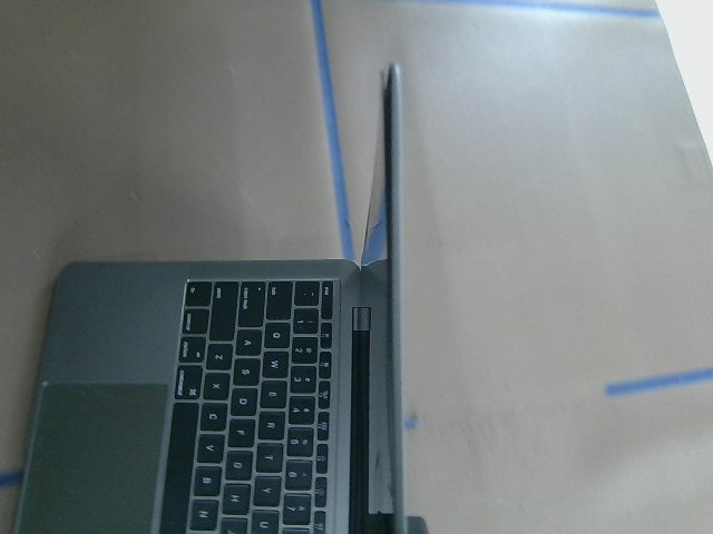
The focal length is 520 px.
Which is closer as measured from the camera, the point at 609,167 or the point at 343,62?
the point at 343,62

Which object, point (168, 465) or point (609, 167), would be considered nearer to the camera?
point (168, 465)

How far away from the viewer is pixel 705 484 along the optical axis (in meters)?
0.44

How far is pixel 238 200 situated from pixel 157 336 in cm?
12.4

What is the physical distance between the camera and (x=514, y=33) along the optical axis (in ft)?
1.72

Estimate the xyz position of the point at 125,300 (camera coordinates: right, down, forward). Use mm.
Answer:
(-159, 21, 356)

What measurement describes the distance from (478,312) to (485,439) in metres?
0.10

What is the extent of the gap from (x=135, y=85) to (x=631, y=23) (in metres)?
0.52

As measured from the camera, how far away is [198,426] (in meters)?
0.33

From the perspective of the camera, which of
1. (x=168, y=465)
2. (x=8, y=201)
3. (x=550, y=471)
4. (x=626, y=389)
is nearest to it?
(x=168, y=465)

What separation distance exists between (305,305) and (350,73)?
0.23 metres

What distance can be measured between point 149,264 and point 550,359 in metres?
0.33

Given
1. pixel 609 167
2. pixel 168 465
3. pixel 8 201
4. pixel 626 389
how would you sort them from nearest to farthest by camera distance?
pixel 168 465 → pixel 8 201 → pixel 626 389 → pixel 609 167

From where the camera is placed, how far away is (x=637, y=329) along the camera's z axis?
1.515ft

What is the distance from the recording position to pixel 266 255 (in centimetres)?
40.2

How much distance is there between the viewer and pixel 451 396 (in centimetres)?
40.7

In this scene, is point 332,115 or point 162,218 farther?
point 332,115

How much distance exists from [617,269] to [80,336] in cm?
44.4

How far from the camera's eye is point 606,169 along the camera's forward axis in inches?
19.76

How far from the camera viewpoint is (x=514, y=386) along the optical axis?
421 mm

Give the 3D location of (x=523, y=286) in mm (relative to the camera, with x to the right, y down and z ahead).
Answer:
(143, 14, 447)

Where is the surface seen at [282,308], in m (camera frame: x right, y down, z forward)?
(-0.050, 0.026, 0.346)

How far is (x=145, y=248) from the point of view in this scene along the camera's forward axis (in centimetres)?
38.2
